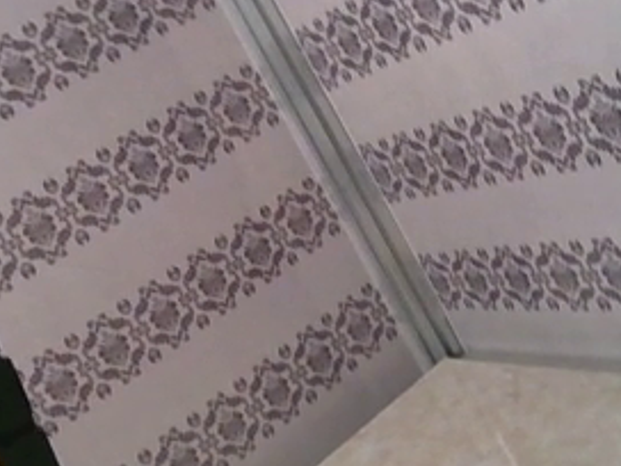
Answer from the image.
What's the camera depth reading for point (236, 327)?
A: 141.0 cm B: 91.0 cm
B
What's the camera depth reading for point (87, 250)?
A: 183.9 cm B: 83.9 cm
B
What's the camera depth reading for point (192, 245)?
A: 43.3 cm B: 89.1 cm C: 21.1 cm
B
What's the camera depth reading for point (35, 298)?
A: 81.3 cm B: 54.3 cm C: 36.2 cm
A
What's the camera depth reading for point (295, 42)?
A: 93.1 cm B: 142.1 cm C: 60.9 cm D: 217.1 cm
A
